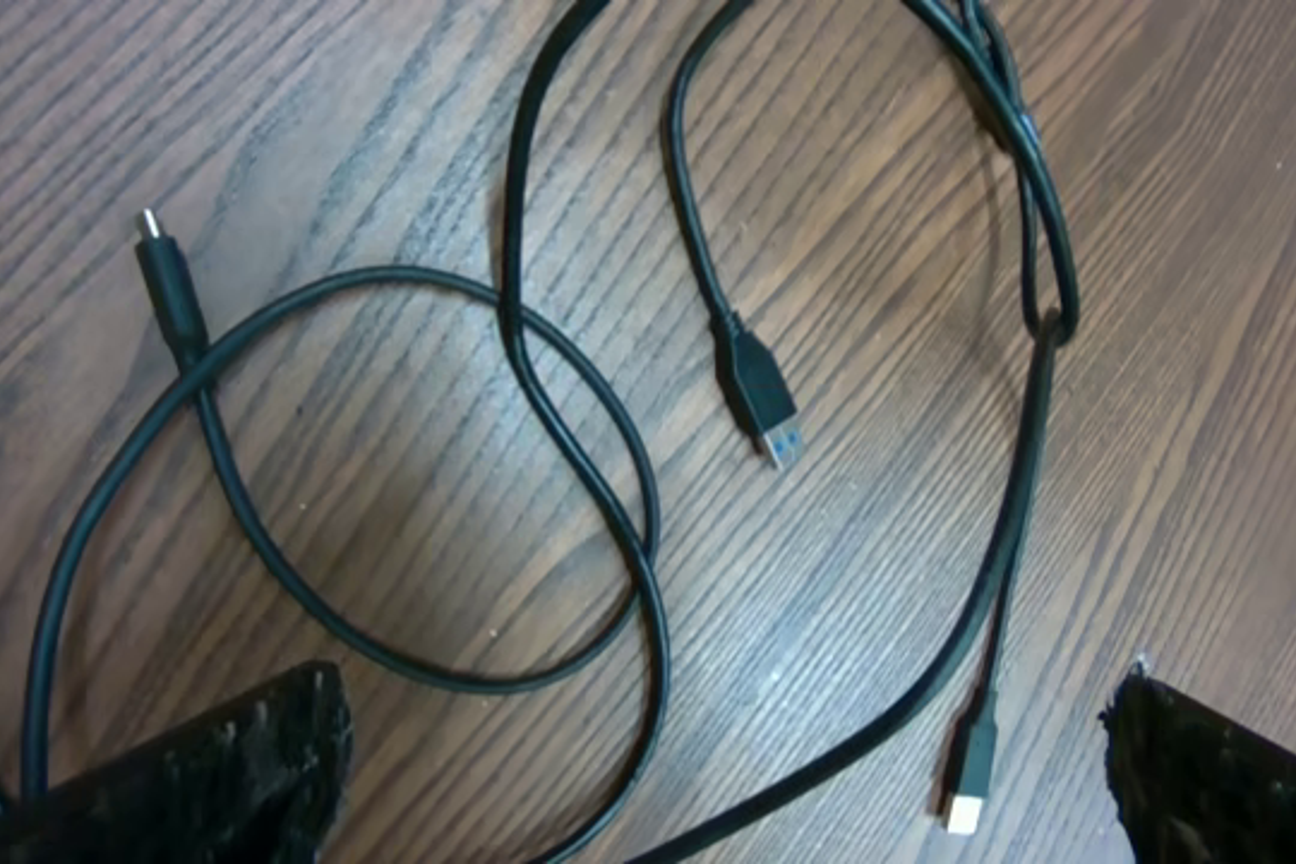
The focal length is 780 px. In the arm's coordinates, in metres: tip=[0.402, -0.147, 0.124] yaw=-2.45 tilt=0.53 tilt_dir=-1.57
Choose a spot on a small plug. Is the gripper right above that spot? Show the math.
Small plug: at (159, 260)
Spot straight below the gripper: (571, 527)
Gap right in the image ~ -0.095 m
Gap up in the image ~ 0.067 m
Image right, in the arm's axes = (cos(yaw), sin(yaw)) = (cos(-2.45), sin(-2.45)) = (-0.770, -0.638)
Image up, in the arm's axes = (-sin(yaw), cos(yaw)) = (0.638, -0.770)
Move = gap right * image right + gap up * image up = -0.095 * (-0.770, -0.638) + 0.067 * (0.638, -0.770) = (0.116, 0.009) m
Target = tip + move = (0.402, -0.147) + (0.116, 0.009) = (0.518, -0.138) m
Distance to move = sqrt(0.116**2 + 0.009**2) = 0.116 m
Lined up (within 0.02 m)? 0.116 >= 0.02, so no
